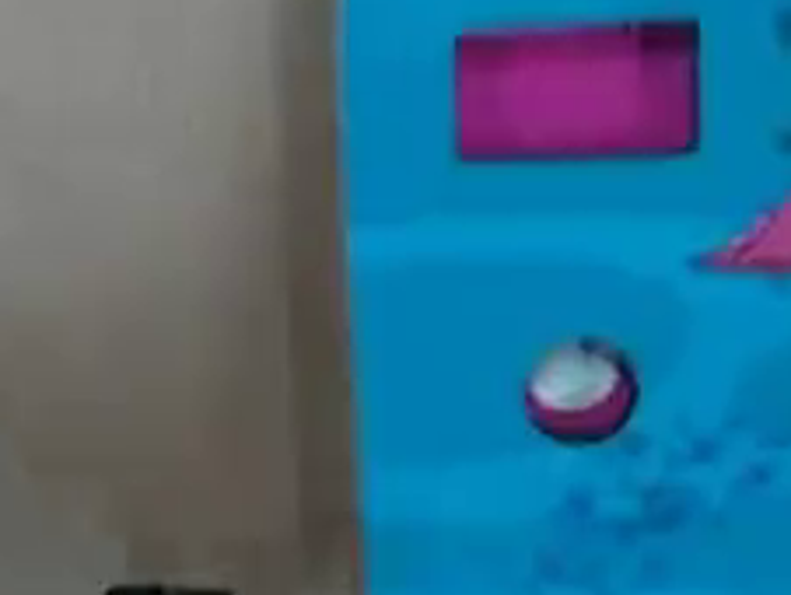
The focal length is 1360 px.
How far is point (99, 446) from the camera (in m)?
0.160
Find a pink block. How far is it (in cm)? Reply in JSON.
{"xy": [544, 89], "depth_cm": 14.3}
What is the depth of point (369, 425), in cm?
15.1
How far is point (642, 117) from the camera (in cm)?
14.3
